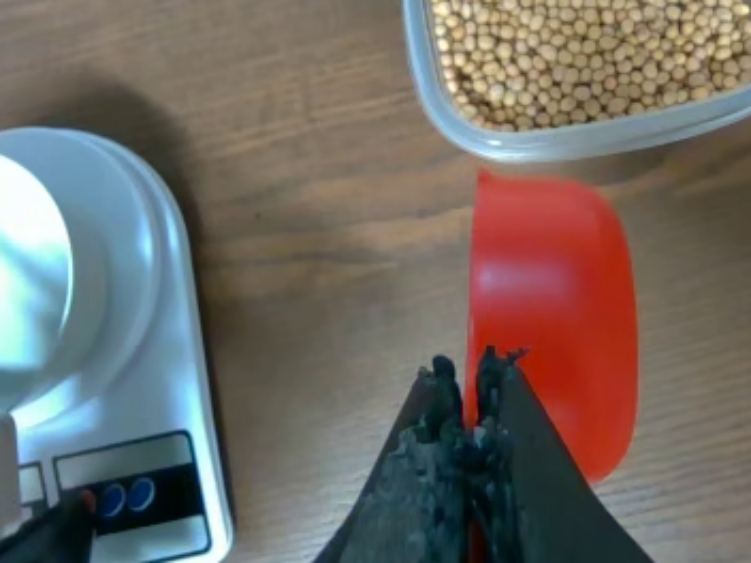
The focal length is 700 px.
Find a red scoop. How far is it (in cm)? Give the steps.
Position in the image: (553, 299)
Edges: (470, 323), (634, 329)
Span in the image = √((634 − 470)² + (329 − 323)²) = 164 px
Actual span ≈ 2.6 cm
Depth = focal length × actual span / span in the image = 700 × 2.6 / 164 = 11.1 cm
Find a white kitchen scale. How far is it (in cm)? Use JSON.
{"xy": [118, 427], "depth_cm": 31.7}
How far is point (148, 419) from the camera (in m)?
0.316
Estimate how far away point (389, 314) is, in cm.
33.7
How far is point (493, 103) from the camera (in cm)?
30.0
